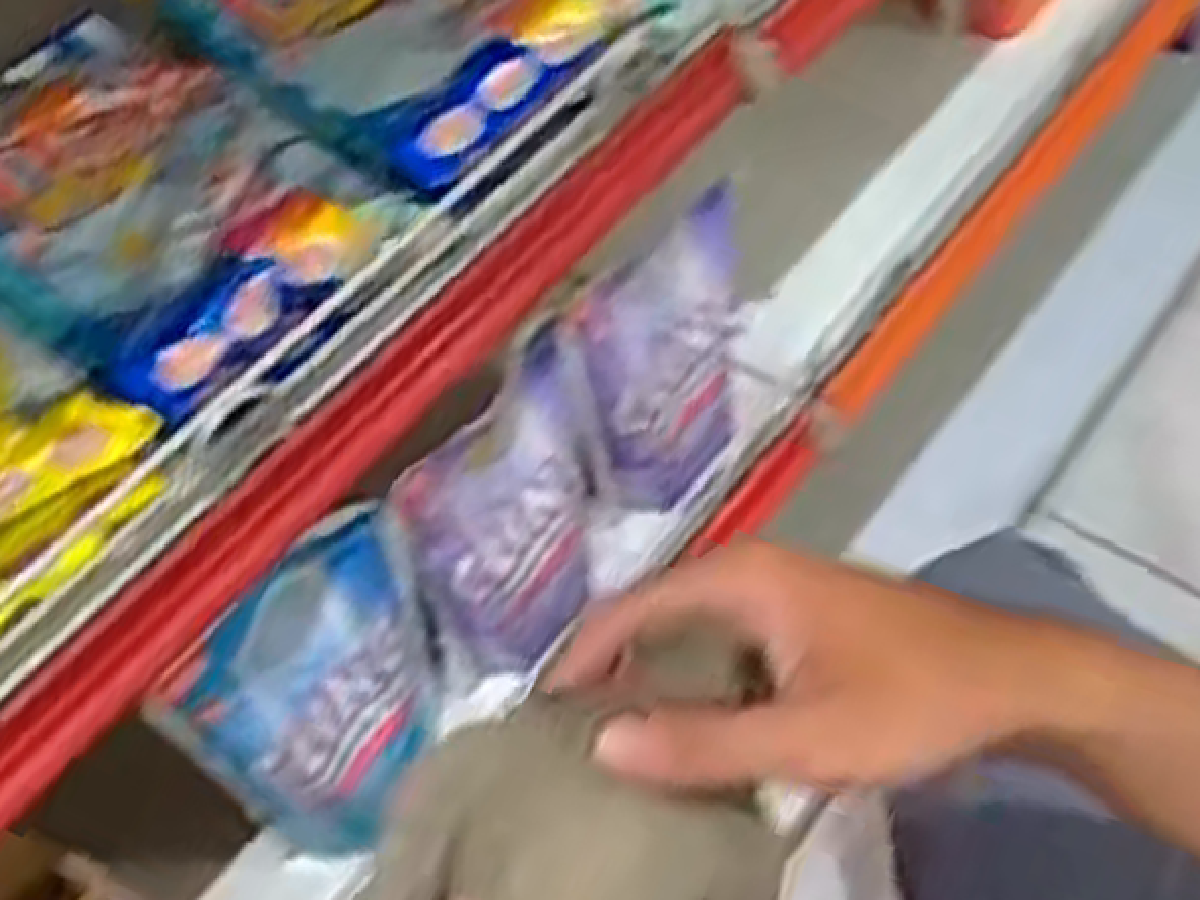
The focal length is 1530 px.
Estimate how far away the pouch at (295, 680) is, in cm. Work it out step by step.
Endpoints: (393, 522), (174, 740)
Real span ≈ 13.8 cm
Span in pixels = √((393 - 174)² + (740 - 522)²) = 309 px
Distance from the camera = focal length × real span / span in pixels = 1530 × 13.8 / 309 = 68.3 cm
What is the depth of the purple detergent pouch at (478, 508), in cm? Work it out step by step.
Endpoints: (552, 338), (476, 678)
Real span ≈ 16.6 cm
Span in pixels = √((552 - 476)² + (678 - 338)²) = 348 px
Distance from the camera = focal length × real span / span in pixels = 1530 × 16.6 / 348 = 73.0 cm
